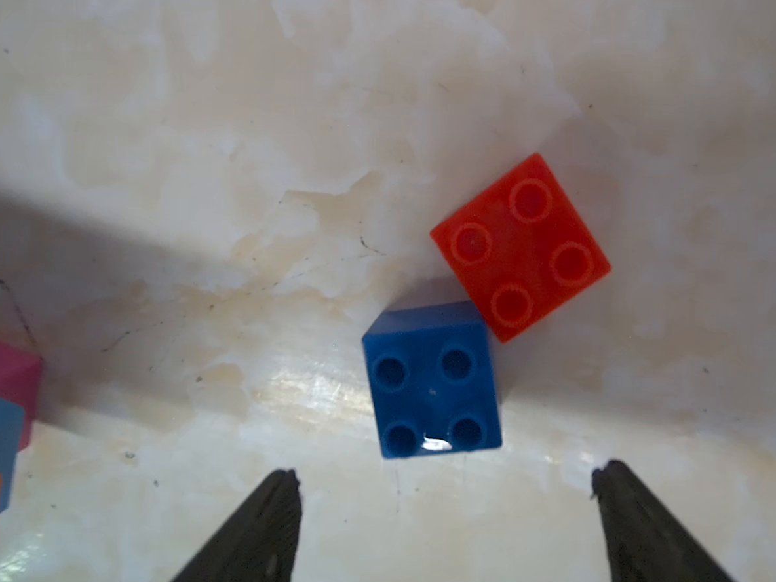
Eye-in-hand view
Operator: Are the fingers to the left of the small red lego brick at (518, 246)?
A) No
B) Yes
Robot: B)
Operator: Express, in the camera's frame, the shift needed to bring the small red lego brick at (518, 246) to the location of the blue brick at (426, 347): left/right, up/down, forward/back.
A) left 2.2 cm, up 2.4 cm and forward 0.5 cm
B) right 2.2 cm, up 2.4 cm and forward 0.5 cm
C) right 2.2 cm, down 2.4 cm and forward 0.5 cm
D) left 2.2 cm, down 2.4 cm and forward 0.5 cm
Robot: D)
